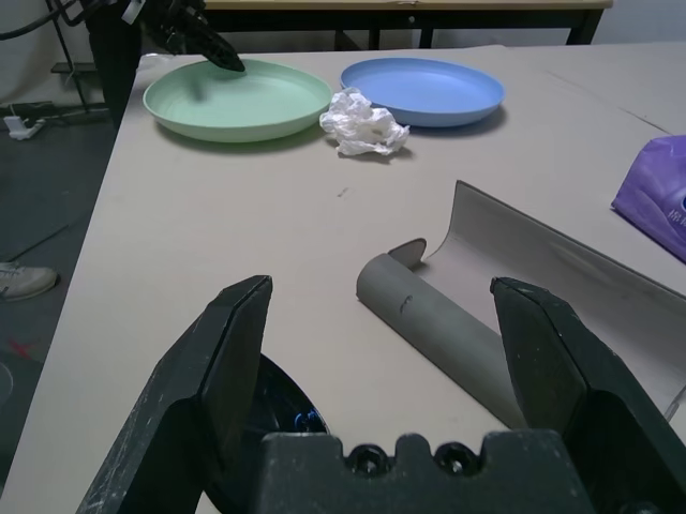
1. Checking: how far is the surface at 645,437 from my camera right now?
65 mm
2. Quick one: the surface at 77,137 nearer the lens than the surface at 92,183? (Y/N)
N
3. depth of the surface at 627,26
1537 mm
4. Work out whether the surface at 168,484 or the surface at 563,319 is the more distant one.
the surface at 563,319
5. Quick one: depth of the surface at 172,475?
71 mm
